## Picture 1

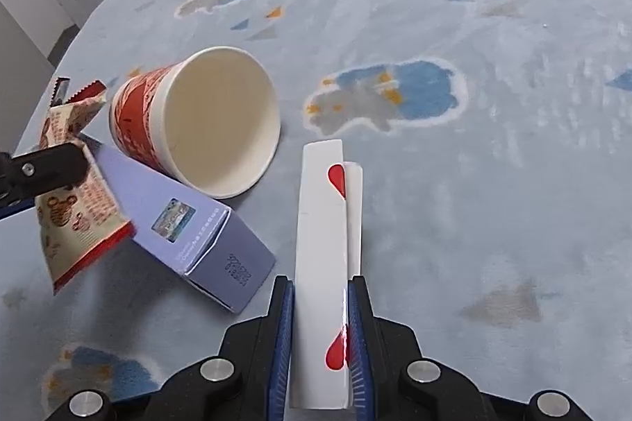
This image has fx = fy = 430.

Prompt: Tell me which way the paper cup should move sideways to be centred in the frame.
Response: right

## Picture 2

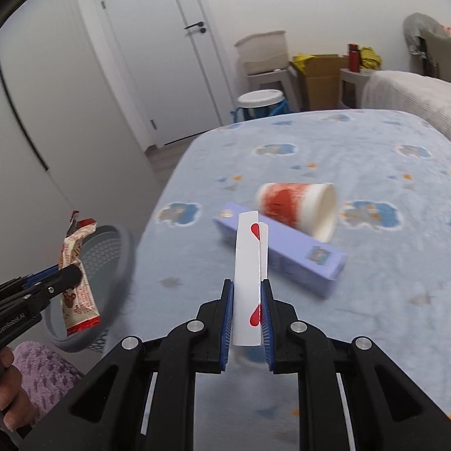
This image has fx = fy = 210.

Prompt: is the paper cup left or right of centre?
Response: right

